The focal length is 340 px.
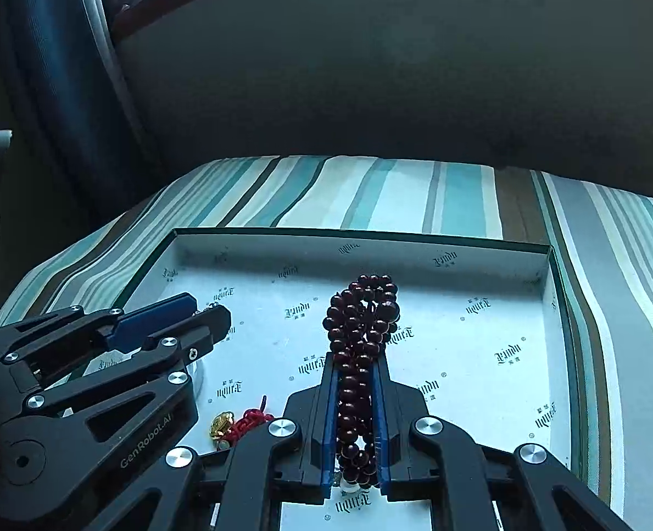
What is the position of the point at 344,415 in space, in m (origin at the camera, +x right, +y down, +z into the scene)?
(0.005, 0.047, 0.099)

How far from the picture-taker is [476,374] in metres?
0.18

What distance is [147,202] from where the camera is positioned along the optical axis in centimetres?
52.3

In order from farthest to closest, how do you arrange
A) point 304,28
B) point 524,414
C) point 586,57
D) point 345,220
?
point 304,28
point 586,57
point 345,220
point 524,414

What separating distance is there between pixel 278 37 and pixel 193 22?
218 mm

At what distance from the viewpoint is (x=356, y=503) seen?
14.3 centimetres

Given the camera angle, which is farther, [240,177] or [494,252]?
[240,177]

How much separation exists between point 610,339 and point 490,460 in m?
0.19

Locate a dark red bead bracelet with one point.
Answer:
[360,328]

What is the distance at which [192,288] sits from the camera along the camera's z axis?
0.957 feet

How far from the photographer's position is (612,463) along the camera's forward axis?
113mm

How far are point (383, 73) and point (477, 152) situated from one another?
236 millimetres

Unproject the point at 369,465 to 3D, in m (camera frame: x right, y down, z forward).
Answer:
(0.013, 0.064, 0.093)

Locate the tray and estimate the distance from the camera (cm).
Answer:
(547, 264), 19.8 cm

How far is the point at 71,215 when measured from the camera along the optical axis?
26.24 inches

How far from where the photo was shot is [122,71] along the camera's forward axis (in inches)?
26.26

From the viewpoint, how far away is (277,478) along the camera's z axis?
0.06 m

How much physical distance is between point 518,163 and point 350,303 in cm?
60.9

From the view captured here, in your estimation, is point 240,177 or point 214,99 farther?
point 214,99
